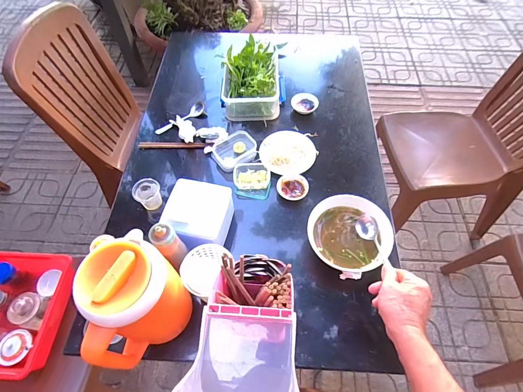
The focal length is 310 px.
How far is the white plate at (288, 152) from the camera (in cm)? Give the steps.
Endpoints: (258, 152), (318, 152)
Physical span ≈ 16.1 cm
Span in the image = 318 − 258 = 60 px
Depth = focal length × physical span ÷ span in the image = 310 × 16.1 ÷ 60 = 83.2 cm
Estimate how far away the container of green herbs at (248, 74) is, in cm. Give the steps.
Endpoints: (250, 34), (250, 121)
Physical span ≈ 26.5 cm
Span in the image = 121 − 34 = 87 px
Depth = focal length × physical span ÷ span in the image = 310 × 26.5 ÷ 87 = 94.4 cm
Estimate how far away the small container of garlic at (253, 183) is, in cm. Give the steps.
Endpoints: (233, 180), (270, 180)
Physical span ≈ 9.8 cm
Span in the image = 270 − 233 = 37 px
Depth = focal length × physical span ÷ span in the image = 310 × 9.8 ÷ 37 = 82.1 cm
